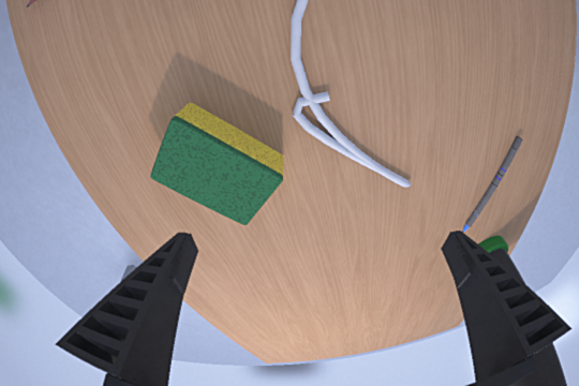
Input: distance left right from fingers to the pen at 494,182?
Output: 20.9 centimeters to the right
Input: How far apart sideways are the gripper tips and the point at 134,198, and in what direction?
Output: 18.3 centimeters to the left
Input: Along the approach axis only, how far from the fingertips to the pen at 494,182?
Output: 11.8 centimeters
